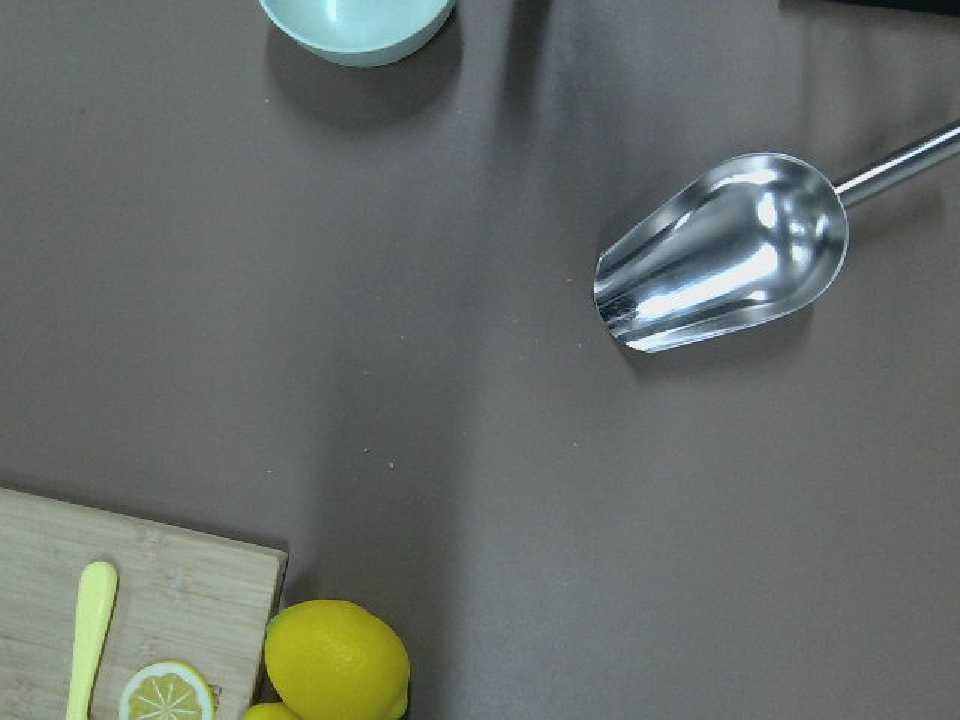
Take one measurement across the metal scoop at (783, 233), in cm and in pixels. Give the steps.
Physical span ≈ 9.2 cm
Edge pixels: (759, 153), (805, 304)
Apparent span = √((805 − 759)² + (304 − 153)²) = 158 px
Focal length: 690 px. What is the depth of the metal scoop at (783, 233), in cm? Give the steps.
Distance from the camera = focal length × physical span ÷ apparent span = 690 × 9.2 ÷ 158 = 40.2 cm
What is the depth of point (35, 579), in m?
0.436
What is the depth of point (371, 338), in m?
0.451
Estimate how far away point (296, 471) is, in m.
0.446
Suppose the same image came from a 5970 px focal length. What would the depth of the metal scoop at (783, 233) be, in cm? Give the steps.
Distance from the camera = focal length × physical span ÷ apparent span = 5970 × 9.2 ÷ 158 = 347.6 cm
